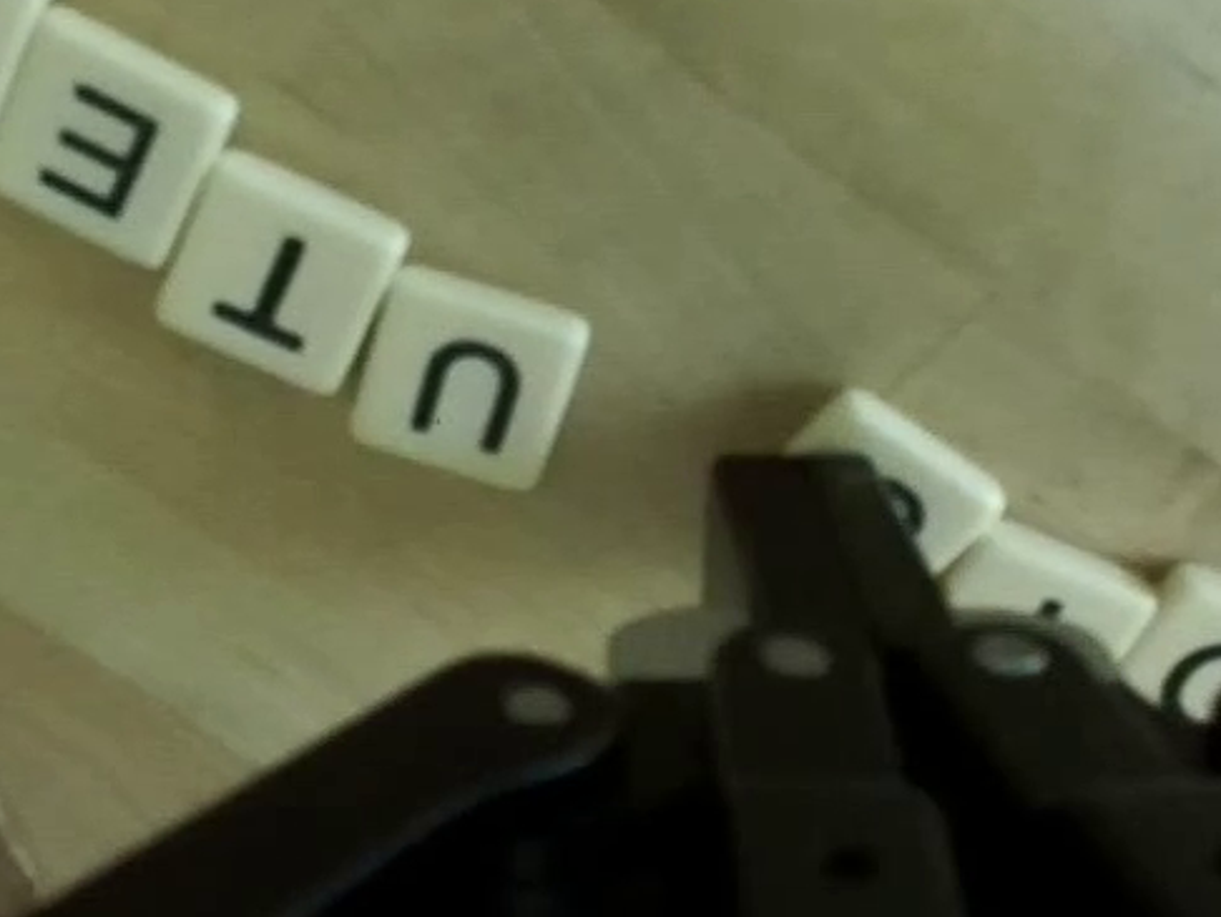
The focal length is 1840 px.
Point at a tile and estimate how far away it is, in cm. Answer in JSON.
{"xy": [476, 350], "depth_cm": 16.9}
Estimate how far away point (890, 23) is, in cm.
15.1
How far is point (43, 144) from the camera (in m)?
0.164
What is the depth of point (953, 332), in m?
0.165
